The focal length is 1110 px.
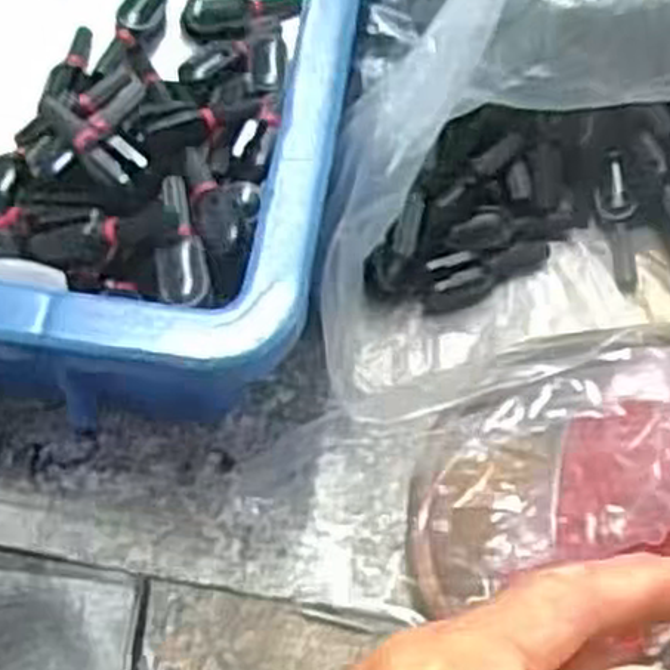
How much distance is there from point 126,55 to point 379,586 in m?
0.186

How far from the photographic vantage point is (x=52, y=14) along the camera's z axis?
375 mm

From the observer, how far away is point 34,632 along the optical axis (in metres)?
0.276

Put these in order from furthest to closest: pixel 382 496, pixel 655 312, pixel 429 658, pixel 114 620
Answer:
pixel 655 312, pixel 382 496, pixel 114 620, pixel 429 658

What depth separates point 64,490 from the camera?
0.997ft

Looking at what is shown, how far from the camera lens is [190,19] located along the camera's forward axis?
36.4 cm

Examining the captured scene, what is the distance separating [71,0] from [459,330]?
0.175 metres

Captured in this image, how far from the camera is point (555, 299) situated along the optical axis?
33.8 centimetres

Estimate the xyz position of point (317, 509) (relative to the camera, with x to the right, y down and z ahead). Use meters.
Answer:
(-0.005, 0.048, 0.304)

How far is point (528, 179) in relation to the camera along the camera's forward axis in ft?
1.128

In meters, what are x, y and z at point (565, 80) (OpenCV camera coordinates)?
(0.064, -0.071, 0.310)

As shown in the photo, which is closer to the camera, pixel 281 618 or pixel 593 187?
pixel 281 618

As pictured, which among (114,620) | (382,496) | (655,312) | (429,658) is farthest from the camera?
(655,312)

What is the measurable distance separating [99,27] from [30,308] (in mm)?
158

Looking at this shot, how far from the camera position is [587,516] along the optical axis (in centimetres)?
28.1

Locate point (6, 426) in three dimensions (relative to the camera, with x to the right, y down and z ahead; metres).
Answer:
(-0.092, 0.026, 0.312)

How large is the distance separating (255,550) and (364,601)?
3.2 centimetres

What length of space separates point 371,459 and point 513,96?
0.357ft

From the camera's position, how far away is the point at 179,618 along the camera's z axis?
0.952ft

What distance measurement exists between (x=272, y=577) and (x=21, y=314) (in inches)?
3.93

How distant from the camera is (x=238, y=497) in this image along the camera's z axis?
0.304 m

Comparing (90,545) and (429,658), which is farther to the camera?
(90,545)

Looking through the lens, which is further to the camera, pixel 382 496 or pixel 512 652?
pixel 382 496
